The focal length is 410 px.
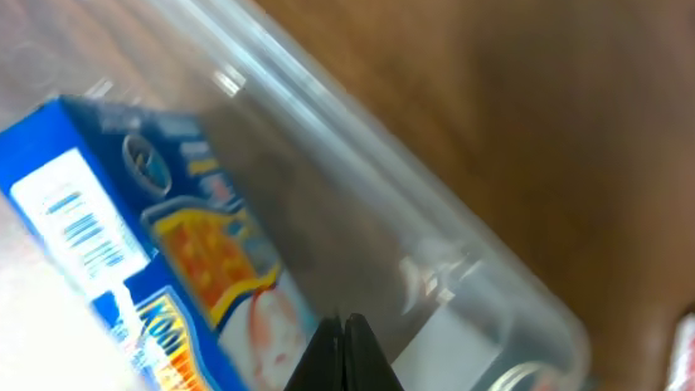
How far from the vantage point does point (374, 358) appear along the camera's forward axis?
71mm

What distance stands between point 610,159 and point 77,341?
318 mm

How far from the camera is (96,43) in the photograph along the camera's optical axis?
195 millimetres

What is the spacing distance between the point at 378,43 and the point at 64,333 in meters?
0.220

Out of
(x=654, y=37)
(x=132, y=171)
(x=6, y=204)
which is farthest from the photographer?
(x=654, y=37)

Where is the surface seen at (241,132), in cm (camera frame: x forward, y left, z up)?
(21.1, 5.5, 3.3)

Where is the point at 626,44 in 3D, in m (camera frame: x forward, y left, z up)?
(0.250, -0.170, 0.092)

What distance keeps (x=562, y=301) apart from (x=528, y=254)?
0.039 metres

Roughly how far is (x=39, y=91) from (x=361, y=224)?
6.75 inches

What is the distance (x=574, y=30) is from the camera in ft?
0.800

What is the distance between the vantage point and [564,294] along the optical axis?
9.98 inches

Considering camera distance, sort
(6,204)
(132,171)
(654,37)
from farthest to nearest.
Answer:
(654,37) → (6,204) → (132,171)

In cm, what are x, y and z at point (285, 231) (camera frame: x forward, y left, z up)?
(21.8, 3.3, -2.0)

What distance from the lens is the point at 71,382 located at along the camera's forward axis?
0.201 meters

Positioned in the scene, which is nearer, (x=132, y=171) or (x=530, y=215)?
(x=132, y=171)

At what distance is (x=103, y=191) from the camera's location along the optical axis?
4.09 inches

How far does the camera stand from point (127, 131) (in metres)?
0.131

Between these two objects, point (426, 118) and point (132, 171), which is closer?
point (132, 171)

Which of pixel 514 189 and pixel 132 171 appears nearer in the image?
pixel 132 171

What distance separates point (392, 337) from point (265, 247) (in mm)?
91

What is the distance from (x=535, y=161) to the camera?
244 mm

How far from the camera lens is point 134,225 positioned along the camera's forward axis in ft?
0.346

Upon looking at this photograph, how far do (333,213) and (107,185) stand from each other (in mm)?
131
